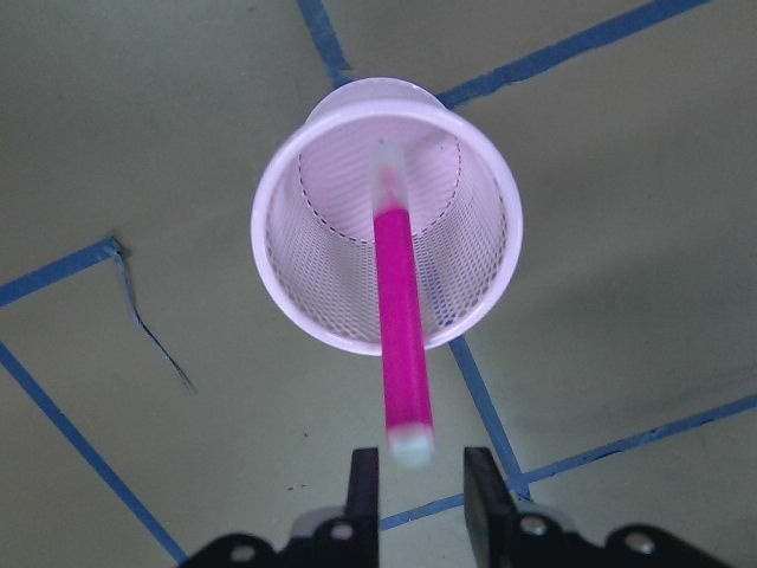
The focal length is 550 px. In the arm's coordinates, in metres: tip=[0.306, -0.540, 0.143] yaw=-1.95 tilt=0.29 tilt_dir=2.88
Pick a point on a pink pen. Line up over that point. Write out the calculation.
Pink pen: at (403, 355)
Going straight down, the gripper lands at: (419, 469)
Gap right in the image ≈ -0.003 m
Gap up in the image ≈ 0.026 m
Image right, in the arm's axes = (cos(yaw), sin(yaw)) = (cos(-1.95), sin(-1.95)) = (-0.370, -0.929)
Image up, in the arm's axes = (-sin(yaw), cos(yaw)) = (0.929, -0.370)
Move = gap right · image right + gap up · image up = -0.003 · (-0.370, -0.929) + 0.026 · (0.929, -0.370) = (0.025, -0.007) m
Goal = tip + move = (0.306, -0.540) + (0.025, -0.007) = (0.331, -0.547) m
Distance to move = √(0.025² + (-0.007)²) = 0.026 m
Lined up to begin with (within 0.02 m)? 0.026 ≥ 0.02, so no
